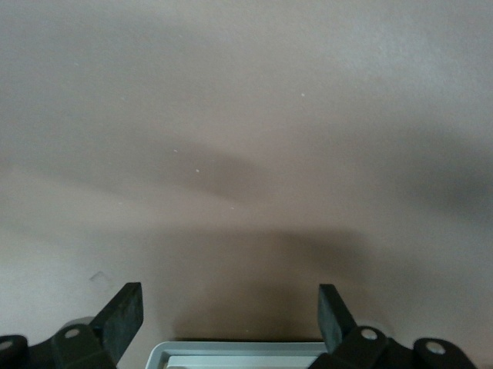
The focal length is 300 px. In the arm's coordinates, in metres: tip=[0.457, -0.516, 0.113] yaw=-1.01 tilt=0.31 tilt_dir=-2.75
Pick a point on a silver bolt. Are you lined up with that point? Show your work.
Silver bolt: at (434, 346)
Where the gripper would land: (244, 204)
Error right in the picture ≈ 0.074 m
Error up in the picture ≈ 0.035 m (as if seen from straight overhead; perspective puts the point's pixel below the landing spot)
Picture right, in the arm's axes = (cos(yaw), sin(yaw)) = (cos(-1.01), sin(-1.01)) = (0.532, -0.847)
Picture up, in the arm's axes = (-sin(yaw), cos(yaw)) = (0.847, 0.532)
Move = error right × picture right + error up × picture up = 0.074 × (0.532, -0.847) + 0.035 × (0.847, 0.532) = (0.069, -0.044) m
Target = tip + move = (0.457, -0.516) + (0.069, -0.044) = (0.526, -0.560) m
Distance to move = √(0.069² + (-0.044)²) = 0.082 m
Lined up (within 0.02 m)? 0.082 ≥ 0.02, so no
